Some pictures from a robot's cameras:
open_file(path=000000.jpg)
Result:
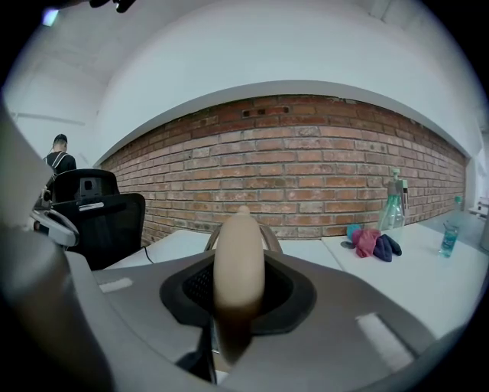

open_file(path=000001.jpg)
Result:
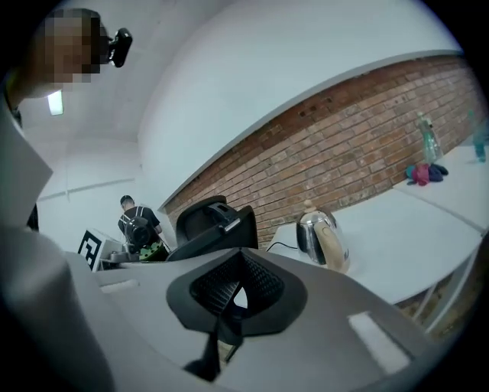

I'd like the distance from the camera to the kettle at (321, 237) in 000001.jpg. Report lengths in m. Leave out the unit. 0.224
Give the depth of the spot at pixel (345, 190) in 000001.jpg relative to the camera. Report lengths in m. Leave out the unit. 0.563
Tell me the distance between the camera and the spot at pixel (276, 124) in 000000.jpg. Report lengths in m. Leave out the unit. 0.500
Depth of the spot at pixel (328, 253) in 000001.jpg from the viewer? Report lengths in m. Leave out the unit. 0.200
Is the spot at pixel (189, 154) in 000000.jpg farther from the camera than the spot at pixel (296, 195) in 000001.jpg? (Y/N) N
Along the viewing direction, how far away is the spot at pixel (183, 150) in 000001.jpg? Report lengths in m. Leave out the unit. 1.040
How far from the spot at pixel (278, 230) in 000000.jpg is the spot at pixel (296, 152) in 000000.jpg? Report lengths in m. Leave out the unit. 0.376
